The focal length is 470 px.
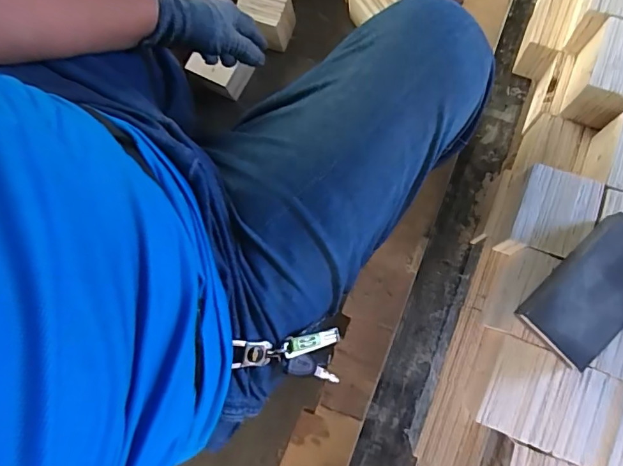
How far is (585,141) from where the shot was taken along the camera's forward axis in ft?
1.861

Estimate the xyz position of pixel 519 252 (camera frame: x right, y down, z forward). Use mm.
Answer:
(255, 24, 552)

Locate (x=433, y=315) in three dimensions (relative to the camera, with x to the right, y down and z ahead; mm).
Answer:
(169, 113, 641)

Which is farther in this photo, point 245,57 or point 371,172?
point 245,57

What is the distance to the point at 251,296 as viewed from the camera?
438 millimetres

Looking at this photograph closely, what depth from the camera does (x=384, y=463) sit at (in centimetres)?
63.1

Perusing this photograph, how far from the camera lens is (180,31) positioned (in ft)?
1.817

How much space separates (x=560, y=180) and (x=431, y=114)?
0.174 metres

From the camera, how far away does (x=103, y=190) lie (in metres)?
0.307

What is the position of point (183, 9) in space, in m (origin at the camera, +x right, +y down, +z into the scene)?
(-0.144, -0.258, 0.549)

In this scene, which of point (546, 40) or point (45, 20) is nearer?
point (45, 20)

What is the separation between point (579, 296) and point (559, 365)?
0.077m

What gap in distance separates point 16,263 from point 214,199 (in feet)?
0.651

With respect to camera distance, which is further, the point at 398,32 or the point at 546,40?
the point at 546,40

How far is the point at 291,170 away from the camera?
43.3cm

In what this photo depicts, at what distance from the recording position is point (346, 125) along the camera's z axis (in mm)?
419

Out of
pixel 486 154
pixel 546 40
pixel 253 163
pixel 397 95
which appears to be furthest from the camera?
pixel 486 154

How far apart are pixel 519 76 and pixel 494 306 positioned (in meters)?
0.364

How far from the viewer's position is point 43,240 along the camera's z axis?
0.259 metres

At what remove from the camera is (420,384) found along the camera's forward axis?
633mm

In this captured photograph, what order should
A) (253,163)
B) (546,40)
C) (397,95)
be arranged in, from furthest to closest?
(546,40) > (253,163) > (397,95)

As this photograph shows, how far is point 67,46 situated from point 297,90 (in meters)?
0.220

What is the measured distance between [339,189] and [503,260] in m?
0.257
